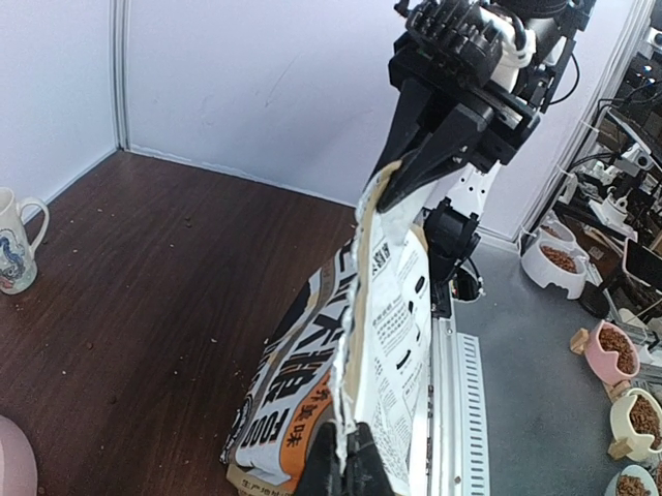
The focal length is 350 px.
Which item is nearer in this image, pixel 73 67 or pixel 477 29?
pixel 477 29

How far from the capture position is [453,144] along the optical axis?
180 mm

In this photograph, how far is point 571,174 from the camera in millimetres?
606

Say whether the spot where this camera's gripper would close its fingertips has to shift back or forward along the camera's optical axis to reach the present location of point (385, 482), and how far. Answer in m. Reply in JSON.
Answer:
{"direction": "back", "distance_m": 0.030}

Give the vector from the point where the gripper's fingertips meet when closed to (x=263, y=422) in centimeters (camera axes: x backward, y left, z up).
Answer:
(-7.4, 4.2, -3.3)

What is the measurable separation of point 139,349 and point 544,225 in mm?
943

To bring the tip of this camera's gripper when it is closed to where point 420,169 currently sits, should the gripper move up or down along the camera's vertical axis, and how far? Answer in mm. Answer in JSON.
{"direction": "up", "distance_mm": 103}

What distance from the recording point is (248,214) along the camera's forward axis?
0.622m

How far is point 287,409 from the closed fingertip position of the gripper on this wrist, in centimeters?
7.0

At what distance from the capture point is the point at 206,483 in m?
0.290

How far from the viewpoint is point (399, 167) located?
19.6cm

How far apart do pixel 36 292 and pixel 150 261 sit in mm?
195

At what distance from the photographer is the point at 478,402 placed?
1.410 ft

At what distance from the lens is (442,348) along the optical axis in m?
0.490

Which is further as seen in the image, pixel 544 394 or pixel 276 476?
pixel 544 394

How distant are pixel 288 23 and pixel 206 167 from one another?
353 mm

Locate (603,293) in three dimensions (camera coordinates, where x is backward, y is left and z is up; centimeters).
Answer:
(-66.9, -63.0, -8.4)

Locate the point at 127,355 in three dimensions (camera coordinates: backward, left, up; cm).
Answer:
(-36.7, 26.4, -12.1)

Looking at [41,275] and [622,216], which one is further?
[622,216]

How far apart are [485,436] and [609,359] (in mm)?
286

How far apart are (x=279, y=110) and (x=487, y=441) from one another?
2.265ft

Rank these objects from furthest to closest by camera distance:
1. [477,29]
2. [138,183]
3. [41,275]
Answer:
1. [138,183]
2. [41,275]
3. [477,29]

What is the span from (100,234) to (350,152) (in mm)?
509

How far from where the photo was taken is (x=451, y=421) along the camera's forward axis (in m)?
0.402

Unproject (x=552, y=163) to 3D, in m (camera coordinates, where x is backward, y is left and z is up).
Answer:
(-0.631, -0.454, 0.203)

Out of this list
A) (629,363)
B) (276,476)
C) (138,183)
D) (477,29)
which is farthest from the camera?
(138,183)

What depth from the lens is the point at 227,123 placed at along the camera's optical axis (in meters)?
0.698
